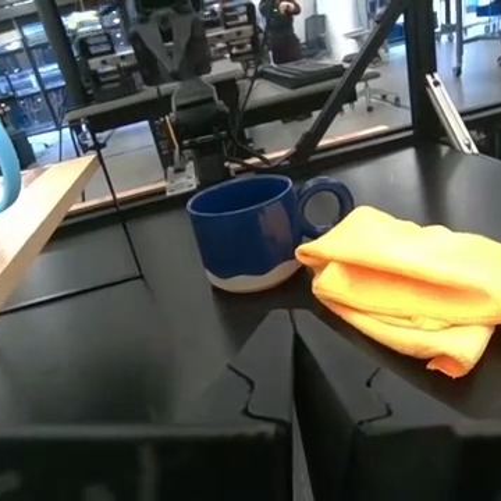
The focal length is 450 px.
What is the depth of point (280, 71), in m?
1.270
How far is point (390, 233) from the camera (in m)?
0.367
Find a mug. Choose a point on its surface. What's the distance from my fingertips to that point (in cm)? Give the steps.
Where the fingertips would meet: at (291, 333), depth ≈ 11.0 cm
Mug: at (247, 230), depth ≈ 39.7 cm
Forward = object depth - fingertip depth = 39.7 - 11.0 = 28.7 cm
Right of the fingertips ≈ -1.3 cm
Down from the fingertips ≈ -4.1 cm
Total distance = sqrt(forward^2 + right^2 + down^2) = sqrt(28.7^2 + (-1.3)^2 + (-4.1)^2) = 29.0 cm
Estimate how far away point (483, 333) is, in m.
0.294
